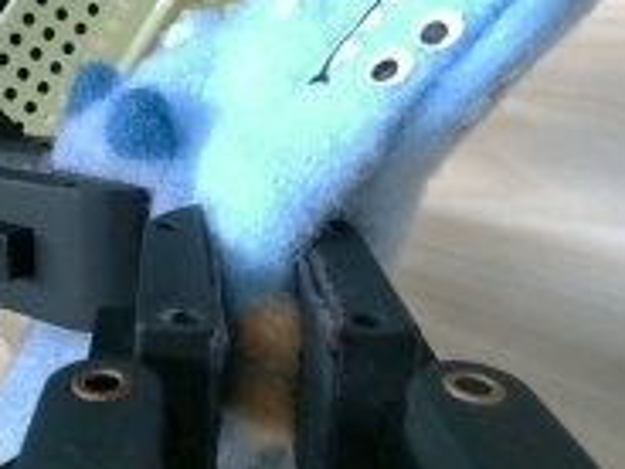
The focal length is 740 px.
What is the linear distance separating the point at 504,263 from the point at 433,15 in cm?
15.7

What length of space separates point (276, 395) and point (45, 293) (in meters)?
0.05

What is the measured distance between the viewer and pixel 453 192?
259 mm

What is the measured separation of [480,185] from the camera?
25.4 cm

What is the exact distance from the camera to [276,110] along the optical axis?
95mm

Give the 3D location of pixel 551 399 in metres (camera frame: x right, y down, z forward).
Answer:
(0.060, 0.042, 0.207)

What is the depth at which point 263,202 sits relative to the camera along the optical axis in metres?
0.09

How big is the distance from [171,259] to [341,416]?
0.03 meters

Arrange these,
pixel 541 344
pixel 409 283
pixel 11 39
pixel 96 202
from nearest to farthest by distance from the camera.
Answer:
pixel 96 202
pixel 541 344
pixel 409 283
pixel 11 39

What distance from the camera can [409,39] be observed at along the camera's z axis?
0.09m

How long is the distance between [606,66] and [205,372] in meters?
0.21

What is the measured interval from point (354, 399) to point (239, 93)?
0.150 ft

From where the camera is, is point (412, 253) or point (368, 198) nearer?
point (368, 198)

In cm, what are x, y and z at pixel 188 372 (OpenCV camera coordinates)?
(-1.2, 1.3, 6.8)

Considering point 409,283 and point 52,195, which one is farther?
point 409,283

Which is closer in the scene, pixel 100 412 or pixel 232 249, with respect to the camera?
pixel 100 412

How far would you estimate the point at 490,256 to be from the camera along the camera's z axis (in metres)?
0.24

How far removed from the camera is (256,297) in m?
0.09

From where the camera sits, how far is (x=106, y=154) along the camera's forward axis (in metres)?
0.11

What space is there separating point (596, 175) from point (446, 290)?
0.05 metres

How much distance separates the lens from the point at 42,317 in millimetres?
119

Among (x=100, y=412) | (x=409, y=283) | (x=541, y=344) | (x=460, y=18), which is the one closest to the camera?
(x=100, y=412)

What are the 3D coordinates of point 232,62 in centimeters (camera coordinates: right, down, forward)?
(-1.1, -2.4, 10.1)
